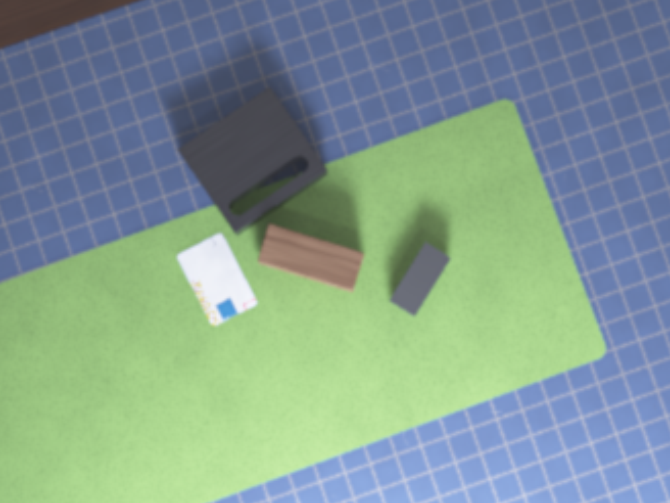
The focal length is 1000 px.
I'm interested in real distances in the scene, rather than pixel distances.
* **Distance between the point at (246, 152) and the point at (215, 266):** 12.7 cm
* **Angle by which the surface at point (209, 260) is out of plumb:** 90 degrees
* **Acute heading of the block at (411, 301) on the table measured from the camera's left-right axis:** 58 degrees
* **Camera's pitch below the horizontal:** 84 degrees
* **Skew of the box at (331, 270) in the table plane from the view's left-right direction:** 17 degrees
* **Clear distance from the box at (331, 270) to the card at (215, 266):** 2.3 cm
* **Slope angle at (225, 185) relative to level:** 1 degree
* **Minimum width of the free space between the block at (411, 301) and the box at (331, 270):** 4.0 cm
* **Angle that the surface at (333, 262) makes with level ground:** 0 degrees
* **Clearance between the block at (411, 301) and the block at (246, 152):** 12.9 cm
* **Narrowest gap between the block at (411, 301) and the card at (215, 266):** 14.3 cm
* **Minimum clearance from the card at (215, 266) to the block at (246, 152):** 1.3 cm
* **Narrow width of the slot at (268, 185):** 1.9 cm
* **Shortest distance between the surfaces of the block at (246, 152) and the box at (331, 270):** 1.4 cm
